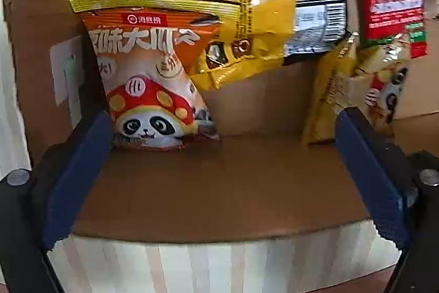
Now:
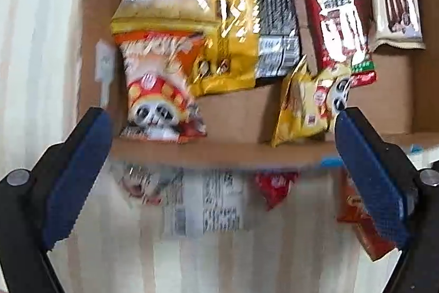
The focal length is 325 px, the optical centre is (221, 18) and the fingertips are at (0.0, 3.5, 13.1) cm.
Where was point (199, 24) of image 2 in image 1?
[208, 3]
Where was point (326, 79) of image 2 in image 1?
[382, 69]
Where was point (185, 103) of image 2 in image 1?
[191, 114]
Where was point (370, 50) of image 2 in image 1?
[426, 17]
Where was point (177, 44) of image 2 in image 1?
[176, 36]
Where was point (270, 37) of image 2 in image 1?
[310, 6]
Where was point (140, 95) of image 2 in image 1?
[125, 107]
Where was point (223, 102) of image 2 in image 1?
[239, 88]
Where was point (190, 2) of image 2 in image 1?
out of view
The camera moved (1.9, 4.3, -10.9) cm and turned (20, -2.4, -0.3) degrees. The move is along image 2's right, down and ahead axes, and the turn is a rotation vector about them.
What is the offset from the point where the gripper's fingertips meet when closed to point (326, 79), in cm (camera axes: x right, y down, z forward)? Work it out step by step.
Match in image 1: (382, 69)
Lens distortion: noticeable, but triangulation still works here
Corrected for the turn = (382, 69) rotated by (-20, 2.4, 0.3) degrees = (421, 202)
Disparity in y = 202 - 79 = 123 px
Pixels from centre = 202 - 18 = 184 px
Depth = (focal length * move down - pixels from centre * move ahead) / disparity = (325 * 4.3 - 184 * (-10.9)) / 123 = (1397.5 - (-2005.6)) / 123 = 3403.1 / 123 = 27.7 cm
Right of the camera: about 9.4 cm
Down from the camera: about 5.4 cm
From the fingertips = (right, down, depth) - fingertips = (9.4, 5.4, 27.7) - (0.0, 3.5, 13.1) = (9.4, 1.9, 14.6) cm
Between the fingers? no
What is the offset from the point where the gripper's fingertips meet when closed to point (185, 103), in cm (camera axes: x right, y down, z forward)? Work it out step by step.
Match in image 1: (191, 114)
Lens distortion: small
Corrected for the turn = (191, 114) rotated by (-20, 2.4, 0.3) degrees = (199, 257)
Disparity in y = 257 - 103 = 154 px
Pixels from centre = 257 - 18 = 239 px
Depth = (focal length * move down - pixels from centre * move ahead) / disparity = (325 * 4.3 - 239 * (-10.9)) / 154 = (1397.5 - (-2605.1)) / 154 = 4002.6 / 154 = 26.0 cm
Right of the camera: about -2.9 cm
Down from the camera: about 7.0 cm
From the fingertips = (right, down, depth) - fingertips = (-2.9, 7.0, 26.0) - (0.0, 3.5, 13.1) = (-2.9, 3.5, 12.9) cm
Between the fingers? no
